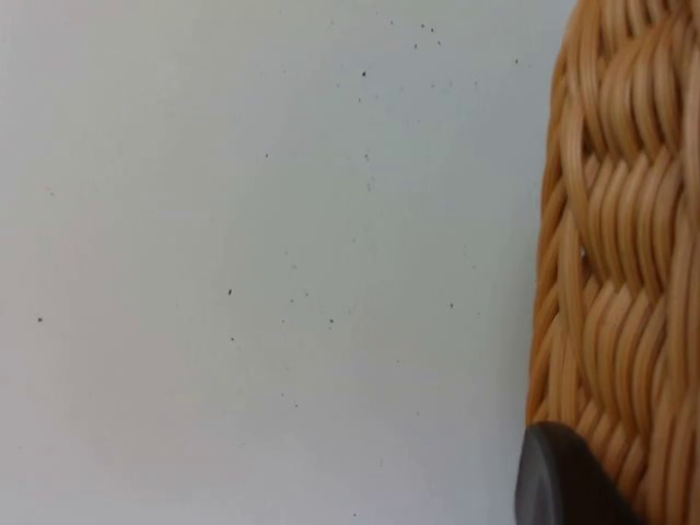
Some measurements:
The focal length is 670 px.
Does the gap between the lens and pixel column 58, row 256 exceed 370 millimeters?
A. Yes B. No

B

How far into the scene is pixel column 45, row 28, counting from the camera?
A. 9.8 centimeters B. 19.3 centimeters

B

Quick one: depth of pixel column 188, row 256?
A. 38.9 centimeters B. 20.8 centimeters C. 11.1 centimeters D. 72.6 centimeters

B

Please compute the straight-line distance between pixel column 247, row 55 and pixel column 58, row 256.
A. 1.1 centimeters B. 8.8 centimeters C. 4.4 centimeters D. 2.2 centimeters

B

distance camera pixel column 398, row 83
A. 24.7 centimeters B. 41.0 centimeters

A

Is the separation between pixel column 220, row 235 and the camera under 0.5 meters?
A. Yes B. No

A

